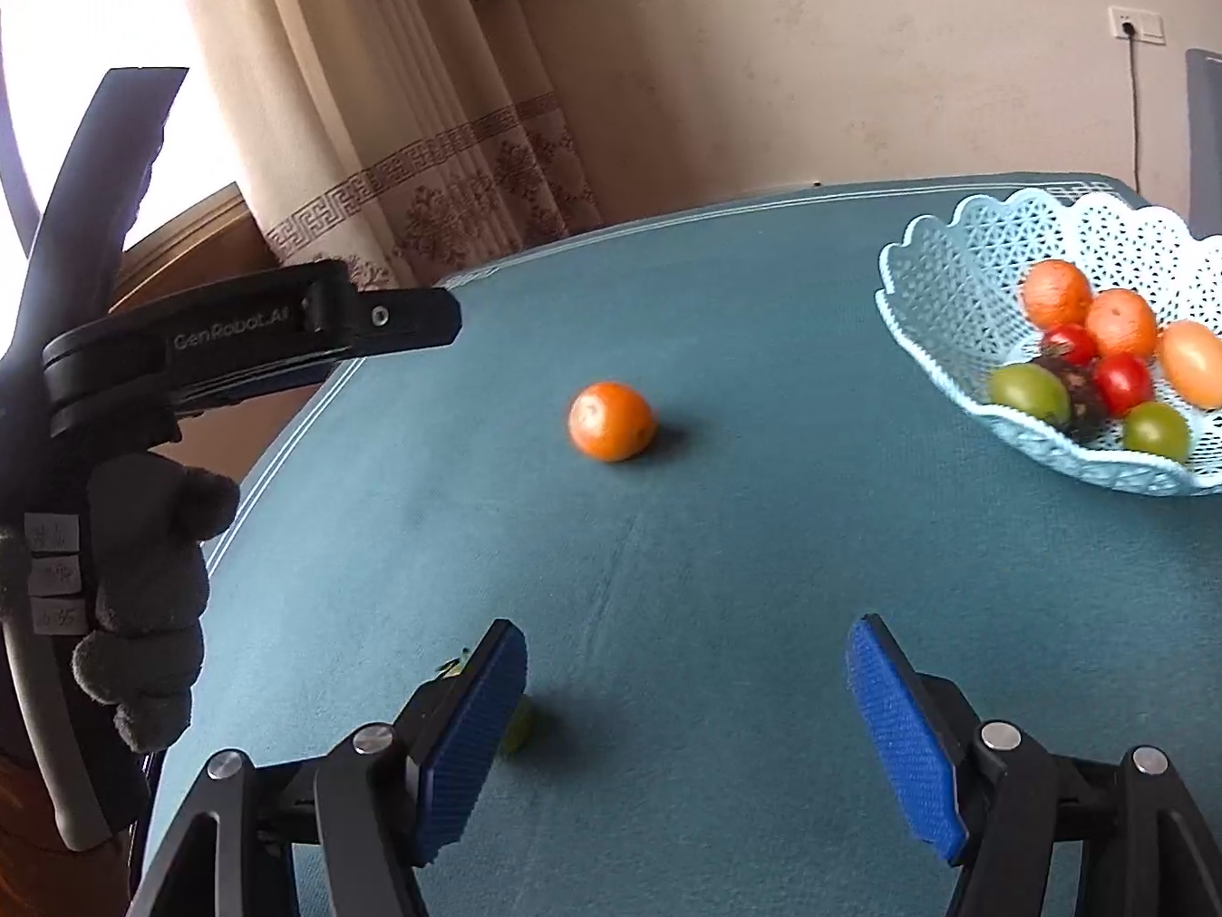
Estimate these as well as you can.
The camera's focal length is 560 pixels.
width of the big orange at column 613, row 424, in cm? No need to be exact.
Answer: 4cm
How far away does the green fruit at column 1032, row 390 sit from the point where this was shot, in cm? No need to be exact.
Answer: 16cm
